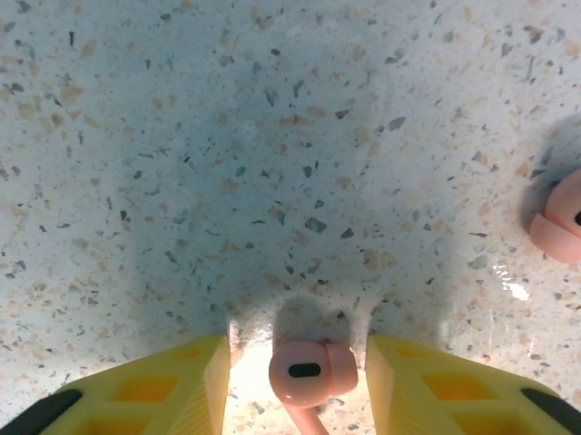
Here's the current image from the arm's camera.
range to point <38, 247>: 86mm
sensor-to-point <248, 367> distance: 95mm
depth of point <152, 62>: 72mm
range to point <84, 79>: 74mm
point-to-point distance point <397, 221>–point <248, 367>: 55mm
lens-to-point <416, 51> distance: 71mm
